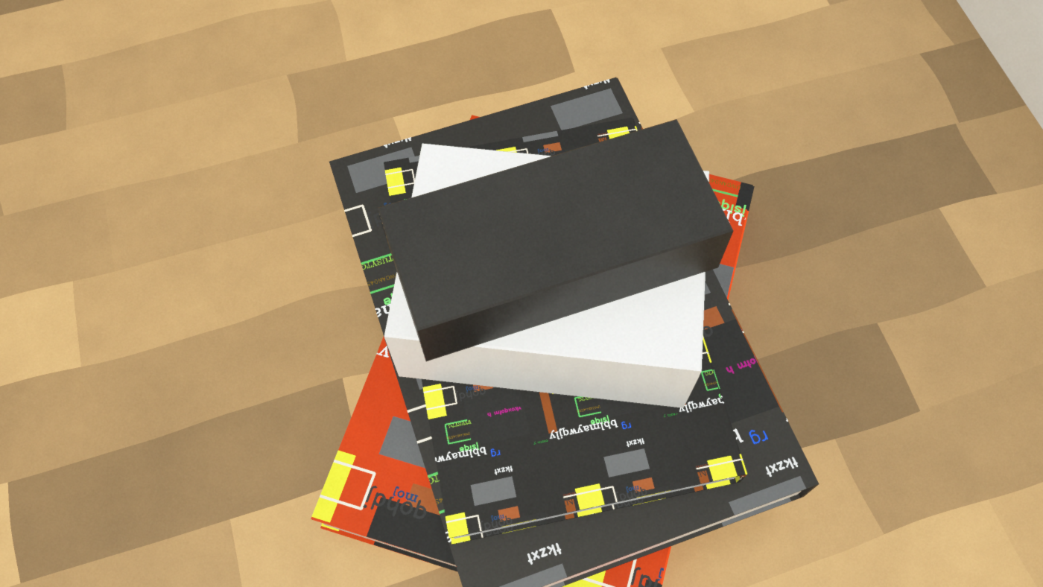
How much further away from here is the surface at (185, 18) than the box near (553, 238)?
0.241 metres
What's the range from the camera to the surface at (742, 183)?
0.515 metres
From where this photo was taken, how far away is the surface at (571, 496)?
0.398 metres
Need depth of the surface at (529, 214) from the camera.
0.362 metres
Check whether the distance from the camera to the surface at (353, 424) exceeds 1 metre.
no
